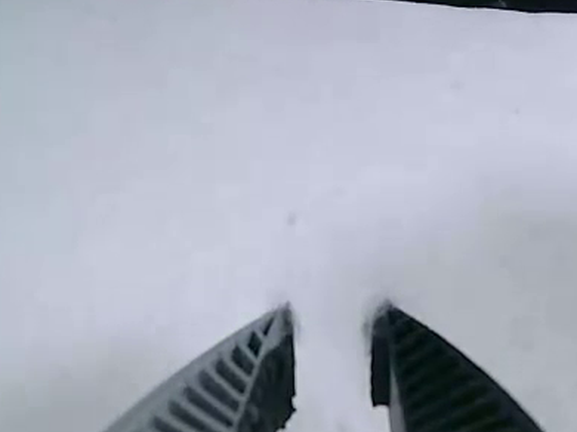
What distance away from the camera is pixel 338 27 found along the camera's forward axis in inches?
12.85

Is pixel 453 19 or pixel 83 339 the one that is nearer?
pixel 83 339

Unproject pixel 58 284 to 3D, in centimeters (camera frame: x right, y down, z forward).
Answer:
(-8.4, 2.5, 25.3)

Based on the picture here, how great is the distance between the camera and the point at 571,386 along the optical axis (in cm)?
22.0

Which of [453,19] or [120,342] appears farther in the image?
[453,19]

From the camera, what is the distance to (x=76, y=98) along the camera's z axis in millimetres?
308

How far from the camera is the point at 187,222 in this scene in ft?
0.870

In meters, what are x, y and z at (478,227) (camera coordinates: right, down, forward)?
(0.073, 0.004, 0.257)

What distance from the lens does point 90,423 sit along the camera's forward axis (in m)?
0.222

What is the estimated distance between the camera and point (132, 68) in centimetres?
31.7

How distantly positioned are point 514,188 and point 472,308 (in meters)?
0.058

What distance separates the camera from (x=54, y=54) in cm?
32.6

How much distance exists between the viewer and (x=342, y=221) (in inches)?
10.29

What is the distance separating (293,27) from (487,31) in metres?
0.094

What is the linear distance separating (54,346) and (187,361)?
0.047 meters

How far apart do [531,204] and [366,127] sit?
0.247 ft

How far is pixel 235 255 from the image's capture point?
0.255 meters

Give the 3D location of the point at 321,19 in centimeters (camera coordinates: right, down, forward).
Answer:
(1.6, -9.7, 32.9)

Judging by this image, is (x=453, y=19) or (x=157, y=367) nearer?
(x=157, y=367)

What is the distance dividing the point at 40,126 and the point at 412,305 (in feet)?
0.586

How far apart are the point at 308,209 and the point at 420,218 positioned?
0.044m
